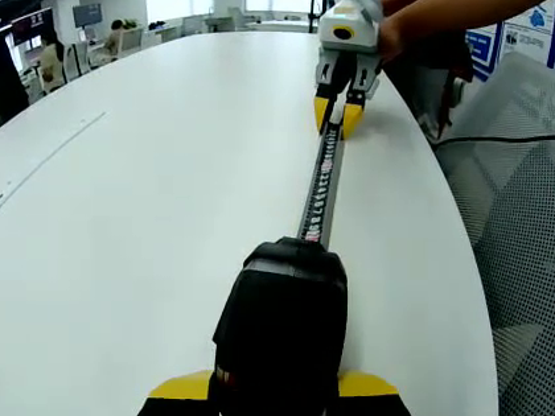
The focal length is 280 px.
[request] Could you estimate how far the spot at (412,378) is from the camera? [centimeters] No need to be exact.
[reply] 13
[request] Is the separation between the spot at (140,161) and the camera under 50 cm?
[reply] yes
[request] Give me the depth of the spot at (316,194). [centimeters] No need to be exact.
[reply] 25
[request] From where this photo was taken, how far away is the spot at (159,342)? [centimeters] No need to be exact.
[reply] 15
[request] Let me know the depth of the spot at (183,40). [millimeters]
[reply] 1320
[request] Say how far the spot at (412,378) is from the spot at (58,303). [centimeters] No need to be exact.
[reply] 26
